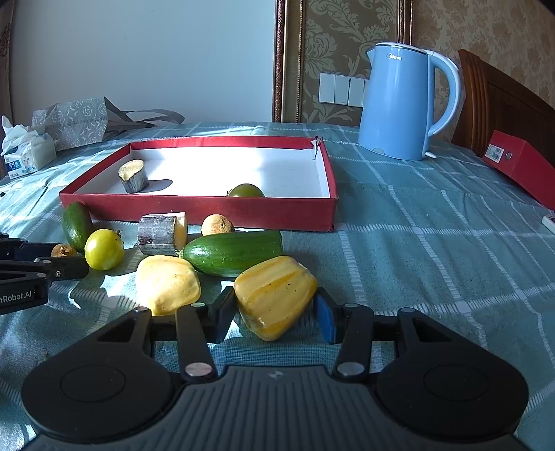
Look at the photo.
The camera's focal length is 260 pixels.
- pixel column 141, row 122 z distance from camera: 61.1 cm
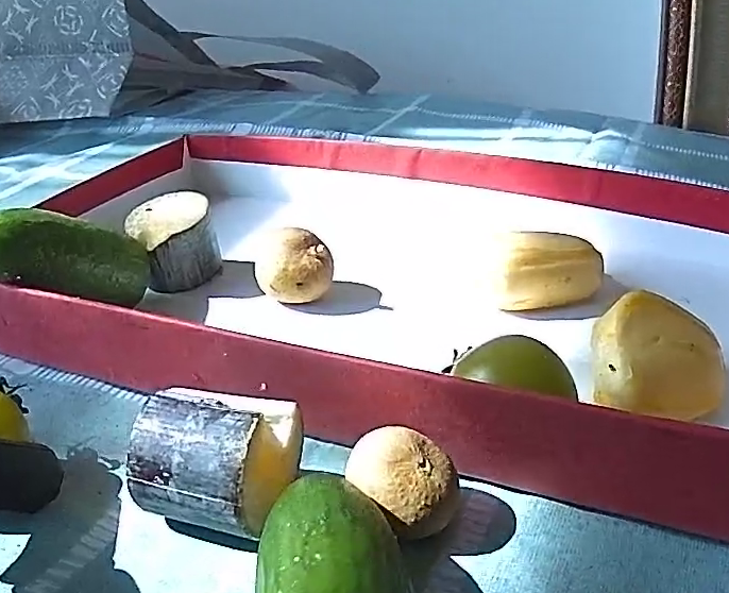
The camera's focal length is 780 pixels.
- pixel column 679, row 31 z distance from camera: 64.0 cm
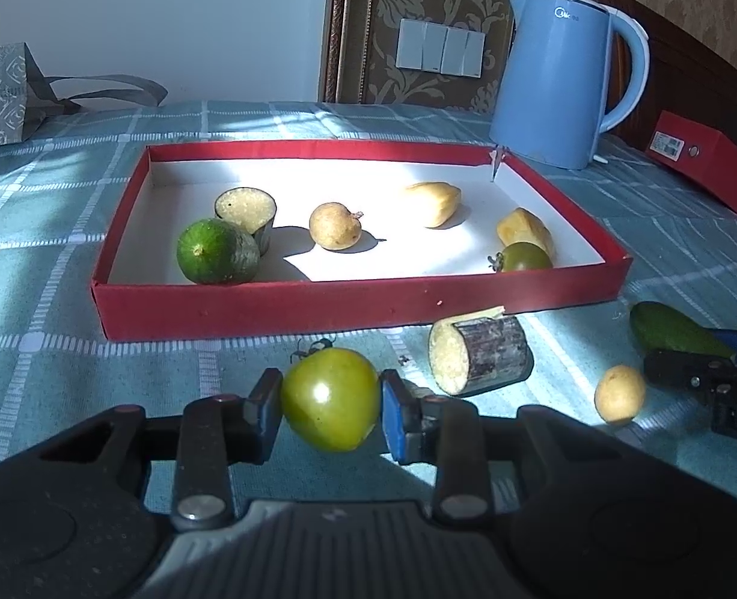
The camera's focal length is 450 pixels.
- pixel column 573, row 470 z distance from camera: 6.8 cm
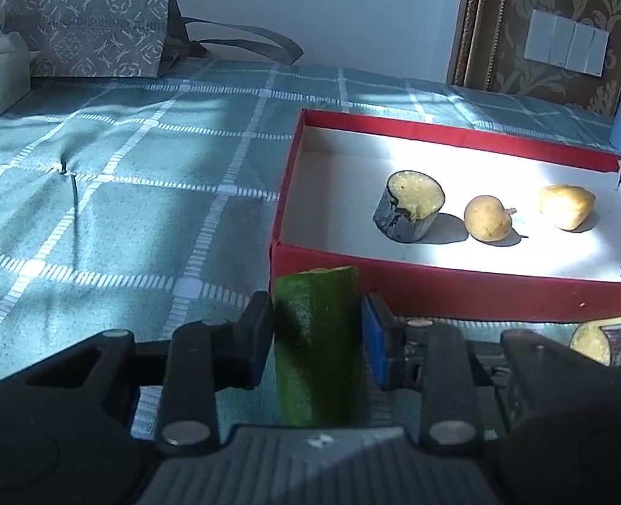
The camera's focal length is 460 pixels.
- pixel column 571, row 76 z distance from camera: 68.2 cm
